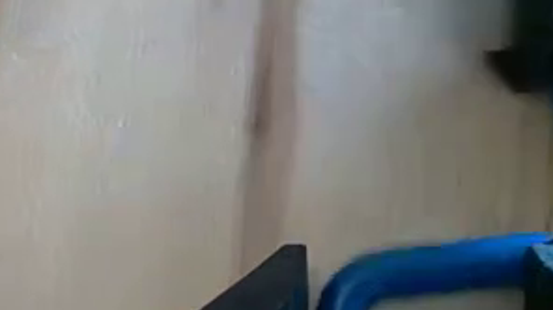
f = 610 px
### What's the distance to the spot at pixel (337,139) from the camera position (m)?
0.127 m

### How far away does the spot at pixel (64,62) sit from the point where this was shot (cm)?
14.5 cm

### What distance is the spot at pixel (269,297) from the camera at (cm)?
8.3 cm

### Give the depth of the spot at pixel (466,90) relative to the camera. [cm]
12.7 cm

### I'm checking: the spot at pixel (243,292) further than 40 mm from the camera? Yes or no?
yes

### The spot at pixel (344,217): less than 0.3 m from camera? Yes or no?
yes

